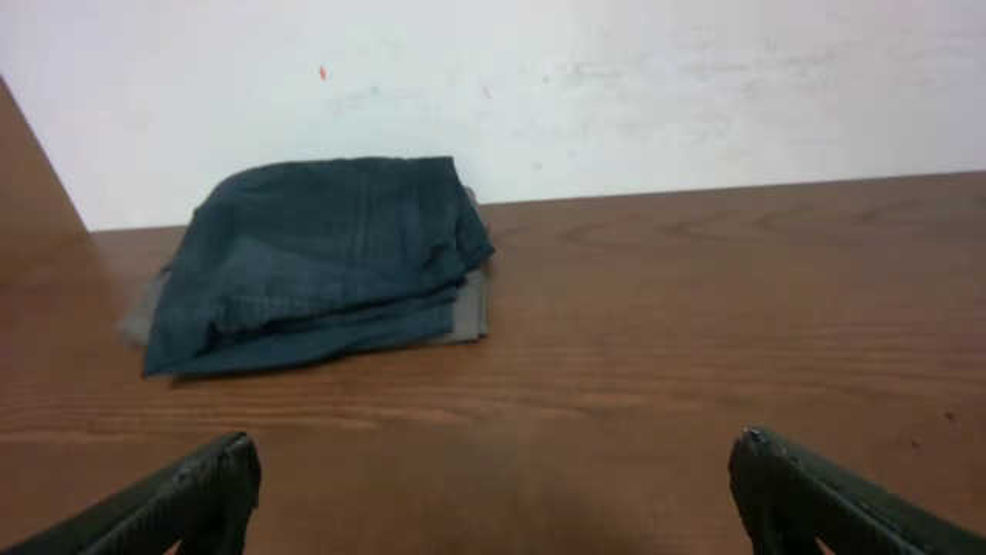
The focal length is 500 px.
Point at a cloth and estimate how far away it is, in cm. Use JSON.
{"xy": [330, 248], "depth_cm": 42.6}
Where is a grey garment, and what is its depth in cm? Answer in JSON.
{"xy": [470, 326], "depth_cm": 38.6}
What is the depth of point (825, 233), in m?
0.491
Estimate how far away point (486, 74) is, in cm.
52.5
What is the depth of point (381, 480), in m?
0.290
